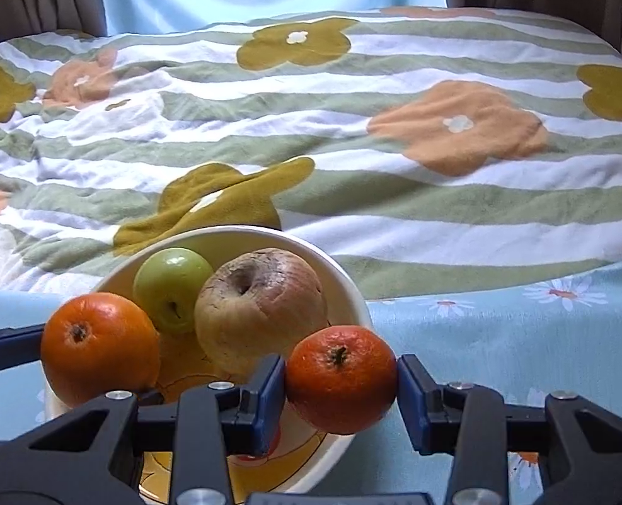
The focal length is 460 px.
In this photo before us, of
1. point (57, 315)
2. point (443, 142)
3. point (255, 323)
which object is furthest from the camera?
point (443, 142)

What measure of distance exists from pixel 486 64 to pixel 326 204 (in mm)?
509

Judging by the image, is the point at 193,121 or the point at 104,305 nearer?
the point at 104,305

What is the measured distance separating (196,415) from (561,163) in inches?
26.99

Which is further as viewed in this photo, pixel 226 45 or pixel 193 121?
pixel 226 45

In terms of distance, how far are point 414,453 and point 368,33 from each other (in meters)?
0.954

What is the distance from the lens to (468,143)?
2.225 feet

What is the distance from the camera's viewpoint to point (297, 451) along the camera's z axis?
0.771ft

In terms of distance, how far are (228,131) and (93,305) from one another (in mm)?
674

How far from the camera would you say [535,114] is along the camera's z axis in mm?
713

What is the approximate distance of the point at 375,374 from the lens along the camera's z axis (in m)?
0.122

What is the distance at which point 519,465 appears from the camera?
21.3 cm

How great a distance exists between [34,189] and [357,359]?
0.925 m

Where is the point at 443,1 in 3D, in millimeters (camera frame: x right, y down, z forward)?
(420, -814, 1321)

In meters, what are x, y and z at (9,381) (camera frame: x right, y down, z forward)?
(-0.234, 0.099, 0.299)

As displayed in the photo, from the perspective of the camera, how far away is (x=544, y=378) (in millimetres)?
245

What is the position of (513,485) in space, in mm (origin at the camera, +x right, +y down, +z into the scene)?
(104, 122, 206)

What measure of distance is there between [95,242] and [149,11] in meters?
1.134

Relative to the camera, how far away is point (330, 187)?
2.072ft

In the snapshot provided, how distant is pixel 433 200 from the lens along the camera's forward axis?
0.616 meters

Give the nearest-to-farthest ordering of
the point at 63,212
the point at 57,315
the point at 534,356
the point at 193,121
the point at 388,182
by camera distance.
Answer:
the point at 57,315 < the point at 534,356 < the point at 388,182 < the point at 63,212 < the point at 193,121

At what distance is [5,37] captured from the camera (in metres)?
1.283

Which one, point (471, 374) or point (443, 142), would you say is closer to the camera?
point (471, 374)
